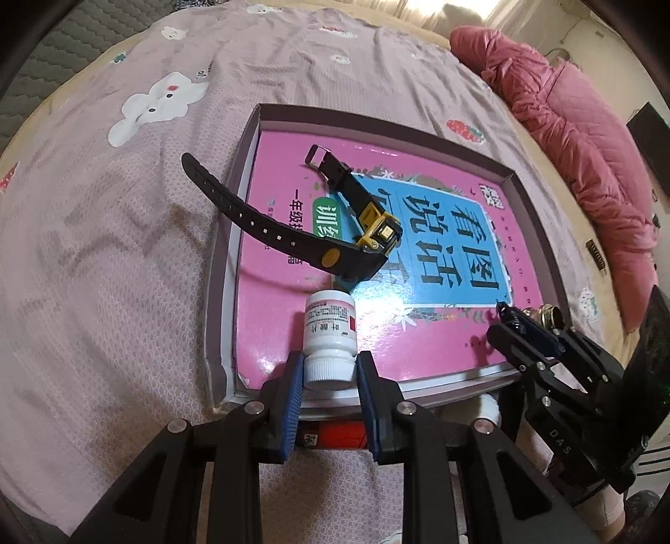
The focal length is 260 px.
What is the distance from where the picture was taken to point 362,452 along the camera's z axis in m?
0.139

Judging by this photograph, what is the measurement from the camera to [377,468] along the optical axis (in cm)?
13.6

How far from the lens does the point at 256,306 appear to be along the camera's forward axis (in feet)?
0.465

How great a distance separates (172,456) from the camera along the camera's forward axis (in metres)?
0.051

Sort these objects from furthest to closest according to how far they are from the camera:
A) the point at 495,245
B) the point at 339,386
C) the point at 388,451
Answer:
the point at 495,245 → the point at 339,386 → the point at 388,451

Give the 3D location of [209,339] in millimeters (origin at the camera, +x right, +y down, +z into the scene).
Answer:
(-56, 21, 107)

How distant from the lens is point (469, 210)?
221mm

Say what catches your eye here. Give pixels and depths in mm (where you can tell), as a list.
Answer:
- pink quilt (586,138)
- white pill bottle (329,330): 118 mm
- shallow box (234,234)
- red packet (335,435): 136 mm

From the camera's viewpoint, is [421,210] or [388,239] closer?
[388,239]

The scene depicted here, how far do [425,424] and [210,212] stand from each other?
0.170 meters

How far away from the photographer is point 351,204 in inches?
6.94

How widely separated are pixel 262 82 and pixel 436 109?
26.0 centimetres

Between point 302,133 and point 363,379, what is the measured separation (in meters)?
0.210

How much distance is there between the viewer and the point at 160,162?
158mm

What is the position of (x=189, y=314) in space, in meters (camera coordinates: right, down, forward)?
(-0.085, 0.012, 0.136)

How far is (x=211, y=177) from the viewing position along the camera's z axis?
0.114 meters

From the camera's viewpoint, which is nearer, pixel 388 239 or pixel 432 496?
pixel 432 496

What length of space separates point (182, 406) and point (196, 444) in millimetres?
63
